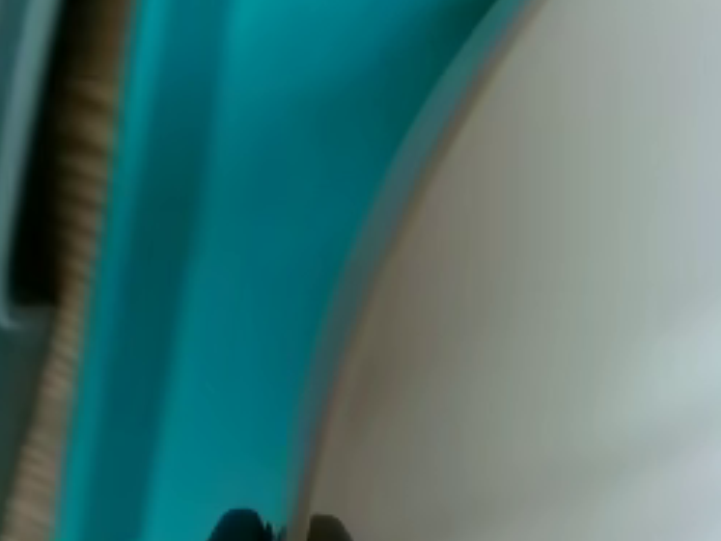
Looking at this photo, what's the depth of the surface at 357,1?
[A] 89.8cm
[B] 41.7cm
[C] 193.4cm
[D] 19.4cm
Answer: [D]
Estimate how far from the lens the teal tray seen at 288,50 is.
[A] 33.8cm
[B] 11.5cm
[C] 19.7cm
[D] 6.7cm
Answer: [C]
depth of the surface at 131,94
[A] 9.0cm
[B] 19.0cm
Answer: [B]
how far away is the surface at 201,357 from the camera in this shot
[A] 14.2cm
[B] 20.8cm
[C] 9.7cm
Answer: [B]
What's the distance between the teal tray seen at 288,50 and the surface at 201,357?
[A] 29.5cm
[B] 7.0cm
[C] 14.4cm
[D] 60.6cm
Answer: [B]
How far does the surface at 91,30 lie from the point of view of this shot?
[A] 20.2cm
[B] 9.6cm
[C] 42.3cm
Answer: [A]
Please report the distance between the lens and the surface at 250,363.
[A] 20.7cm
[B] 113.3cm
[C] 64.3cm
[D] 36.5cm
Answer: [A]
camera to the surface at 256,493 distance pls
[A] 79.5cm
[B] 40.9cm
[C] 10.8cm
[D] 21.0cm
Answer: [D]
